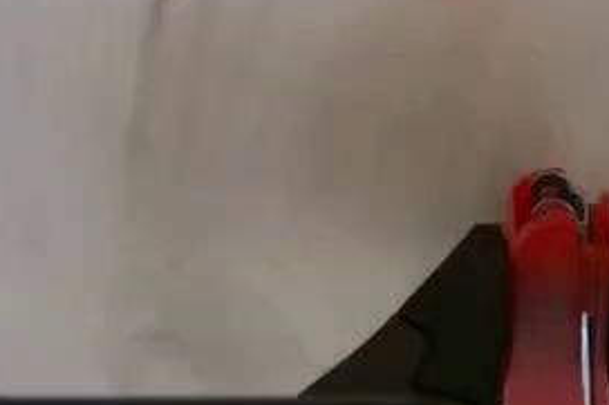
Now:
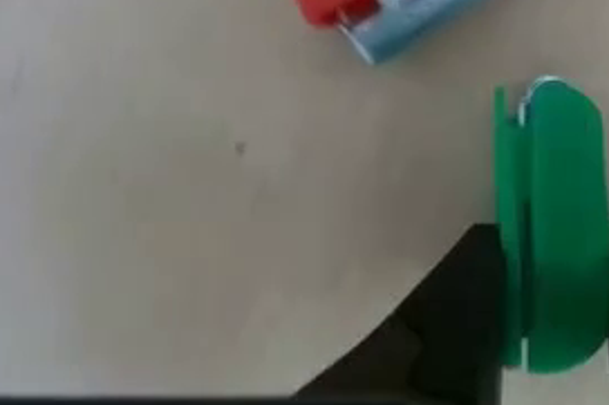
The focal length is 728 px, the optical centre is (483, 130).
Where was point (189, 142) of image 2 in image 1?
out of view
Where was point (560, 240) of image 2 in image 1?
moved
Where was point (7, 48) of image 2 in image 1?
out of view
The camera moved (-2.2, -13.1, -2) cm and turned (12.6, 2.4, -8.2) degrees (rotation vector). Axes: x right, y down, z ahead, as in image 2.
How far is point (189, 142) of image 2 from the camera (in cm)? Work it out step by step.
Same point in image 1: out of view, so can't triangulate
Depth ~ 10.4 cm
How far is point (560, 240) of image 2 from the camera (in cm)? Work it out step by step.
Same point in image 1: it moved, so can't triangulate
Depth ~ 9.1 cm
